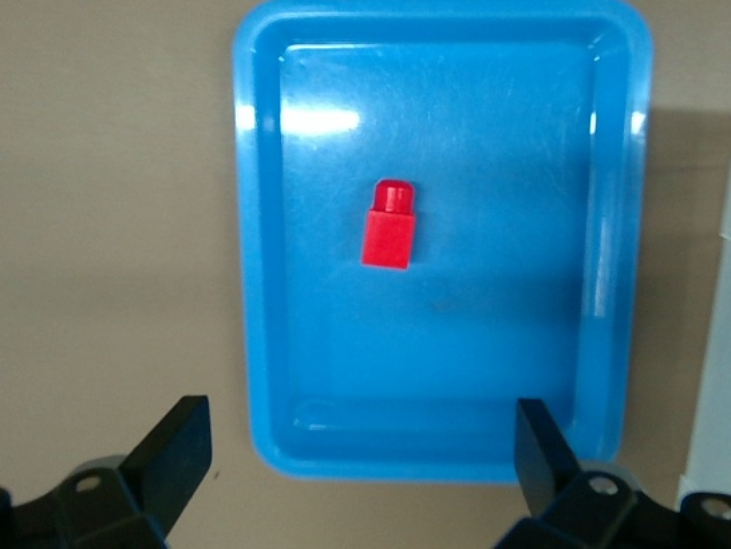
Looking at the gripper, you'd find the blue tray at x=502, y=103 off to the right in this shot.
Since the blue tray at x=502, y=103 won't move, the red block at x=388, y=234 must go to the right in the image to meet it.
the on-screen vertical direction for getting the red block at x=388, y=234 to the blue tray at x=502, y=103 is up
